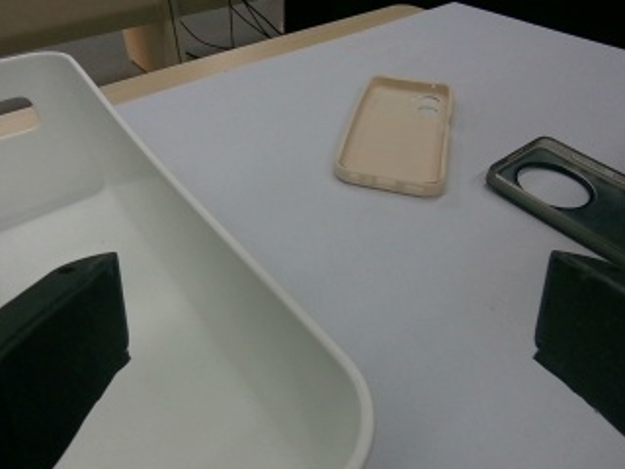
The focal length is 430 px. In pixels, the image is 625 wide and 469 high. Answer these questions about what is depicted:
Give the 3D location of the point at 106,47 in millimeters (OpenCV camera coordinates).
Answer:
(-1097, -992, 2202)

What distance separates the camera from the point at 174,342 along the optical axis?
0.213 meters

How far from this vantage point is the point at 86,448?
0.573 ft

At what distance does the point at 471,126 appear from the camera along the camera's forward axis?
38.2 centimetres

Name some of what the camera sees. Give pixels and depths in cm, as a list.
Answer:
- beige phone case (395,133): 36.7 cm
- long white bin (206,255): 16.5 cm
- grey translucent phone case (606,210): 29.9 cm

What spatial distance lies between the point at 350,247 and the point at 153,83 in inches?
13.59

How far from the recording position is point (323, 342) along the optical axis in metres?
0.112

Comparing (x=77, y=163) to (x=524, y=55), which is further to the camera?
(x=524, y=55)

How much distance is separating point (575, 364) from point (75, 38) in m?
1.776

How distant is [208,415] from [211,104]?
29.7 cm

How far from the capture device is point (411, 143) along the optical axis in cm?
35.6

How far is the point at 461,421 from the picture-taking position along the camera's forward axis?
0.625ft

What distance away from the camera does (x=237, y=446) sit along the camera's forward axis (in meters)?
0.179

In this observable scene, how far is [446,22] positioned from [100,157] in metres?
0.502

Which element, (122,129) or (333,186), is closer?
(122,129)

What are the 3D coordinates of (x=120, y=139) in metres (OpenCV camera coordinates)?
(-0.095, -0.047, 0.206)

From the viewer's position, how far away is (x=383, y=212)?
0.964 ft

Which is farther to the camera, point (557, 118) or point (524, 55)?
point (524, 55)
